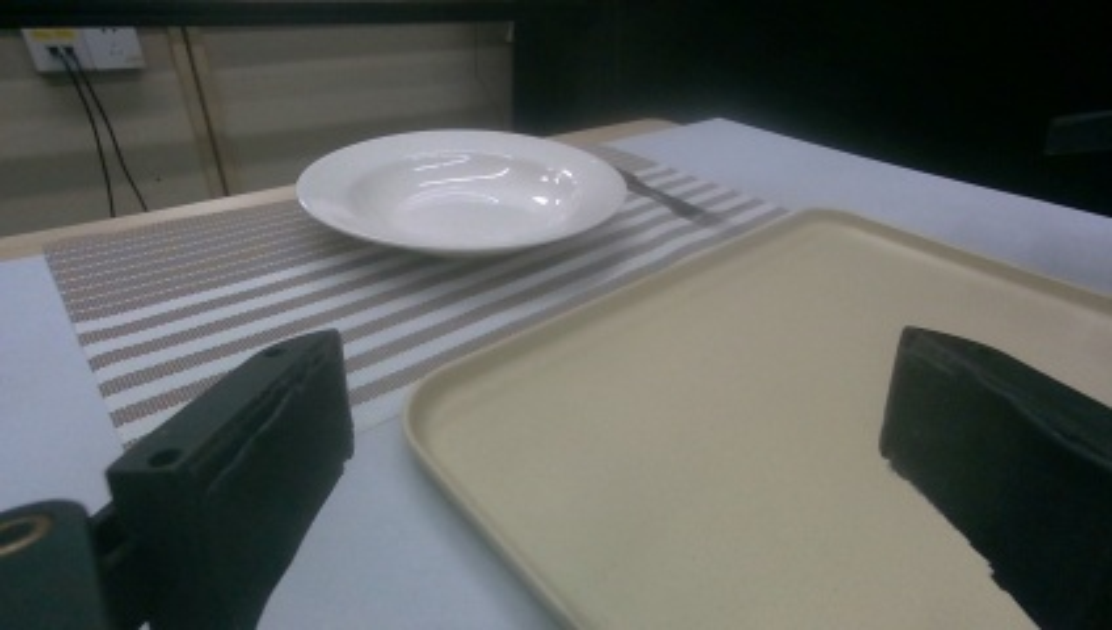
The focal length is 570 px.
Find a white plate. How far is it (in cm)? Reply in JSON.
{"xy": [449, 192], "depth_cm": 42.7}
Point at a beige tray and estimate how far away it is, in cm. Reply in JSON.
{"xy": [646, 442], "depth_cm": 23.0}
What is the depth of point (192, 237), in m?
0.357
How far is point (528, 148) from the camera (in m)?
0.453
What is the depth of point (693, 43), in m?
1.090
